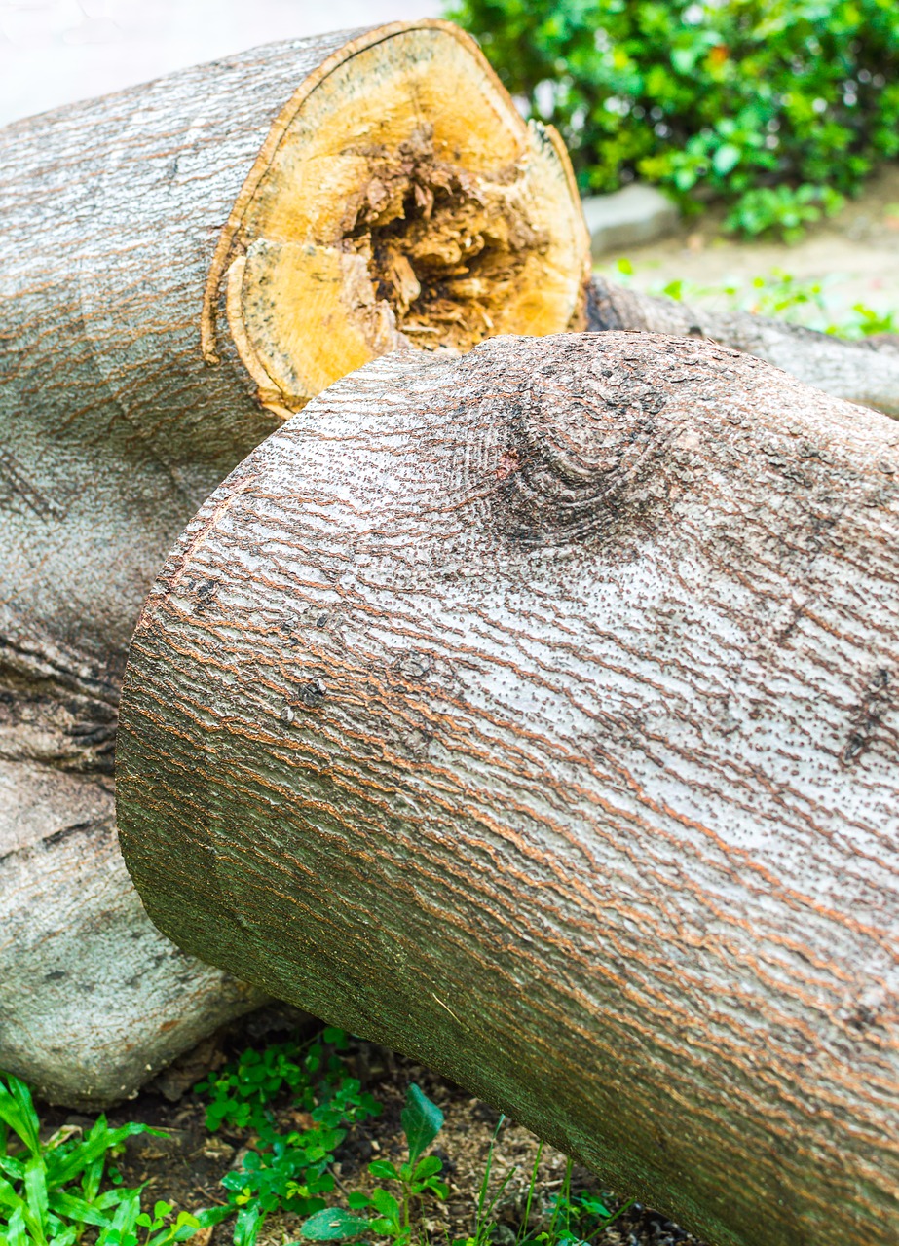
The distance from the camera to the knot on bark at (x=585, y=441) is 4 ft.
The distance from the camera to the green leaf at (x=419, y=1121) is 4 ft.
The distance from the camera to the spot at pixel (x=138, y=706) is 4 ft.
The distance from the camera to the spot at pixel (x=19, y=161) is 5 ft.
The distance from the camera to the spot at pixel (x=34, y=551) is 5 ft.
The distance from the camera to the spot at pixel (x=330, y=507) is 4 ft.
